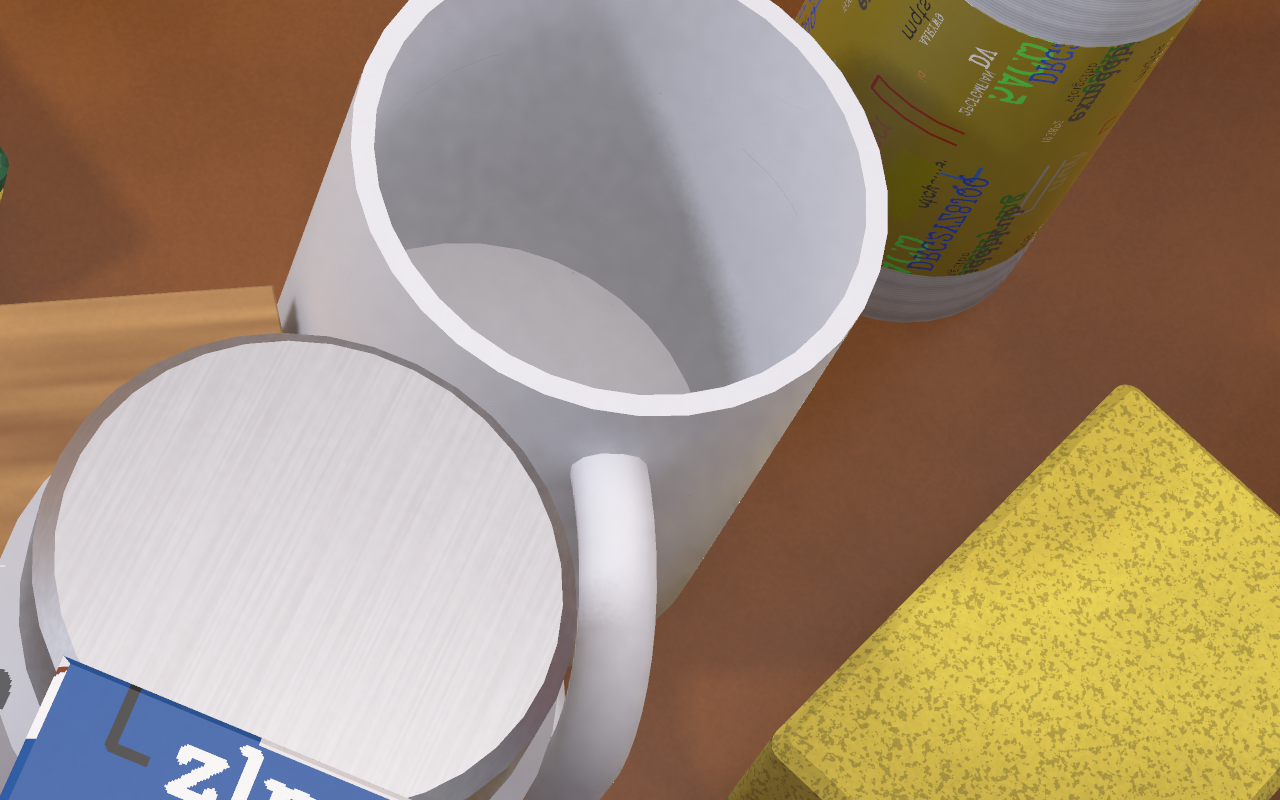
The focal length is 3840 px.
The depth of the mug at (604, 270) is 23in.
Seen from the camera, the spot at pixel (754, 561) lies at a depth of 23in.
Seen from the camera, the spot at pixel (957, 124) lies at a depth of 22in.
